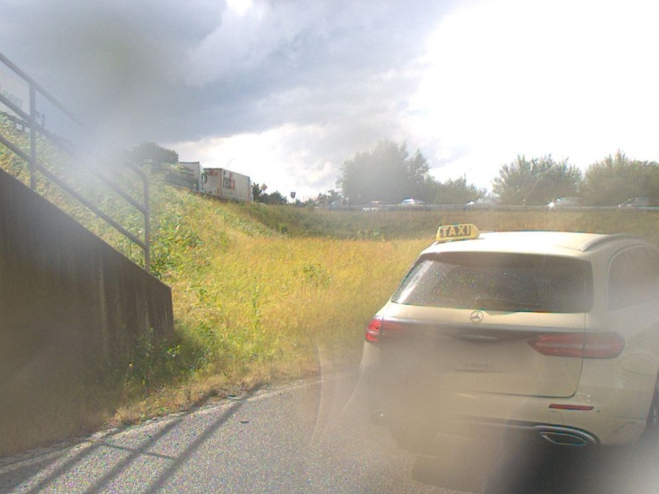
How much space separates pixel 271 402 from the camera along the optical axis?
30.7ft

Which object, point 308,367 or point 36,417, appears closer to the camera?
point 36,417

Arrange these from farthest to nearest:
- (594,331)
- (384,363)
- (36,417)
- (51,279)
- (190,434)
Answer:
(51,279) → (36,417) → (190,434) → (384,363) → (594,331)

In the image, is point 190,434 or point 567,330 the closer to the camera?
point 567,330

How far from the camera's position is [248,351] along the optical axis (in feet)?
42.8

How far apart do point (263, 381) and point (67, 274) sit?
246 centimetres

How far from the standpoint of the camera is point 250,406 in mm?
9022

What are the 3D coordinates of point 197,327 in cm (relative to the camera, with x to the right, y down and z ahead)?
(-168, 97, 1364)

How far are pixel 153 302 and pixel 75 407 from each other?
390 cm

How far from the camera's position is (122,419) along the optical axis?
837cm

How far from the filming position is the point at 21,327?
417 inches

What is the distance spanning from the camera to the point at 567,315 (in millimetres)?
6257

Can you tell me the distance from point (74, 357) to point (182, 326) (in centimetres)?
212

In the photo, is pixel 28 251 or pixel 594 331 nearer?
pixel 594 331

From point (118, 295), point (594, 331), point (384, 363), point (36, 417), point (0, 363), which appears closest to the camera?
point (594, 331)

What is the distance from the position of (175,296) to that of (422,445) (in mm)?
7442

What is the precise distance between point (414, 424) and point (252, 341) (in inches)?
304

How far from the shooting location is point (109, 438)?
7.73 meters

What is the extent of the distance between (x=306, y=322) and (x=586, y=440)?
11.2m

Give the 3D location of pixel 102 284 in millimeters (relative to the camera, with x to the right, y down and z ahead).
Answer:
(-2501, 391, 11747)

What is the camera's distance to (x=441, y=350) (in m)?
6.25

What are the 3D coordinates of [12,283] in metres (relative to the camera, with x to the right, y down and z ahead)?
(-3.13, 0.35, 10.51)

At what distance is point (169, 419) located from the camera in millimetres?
8417
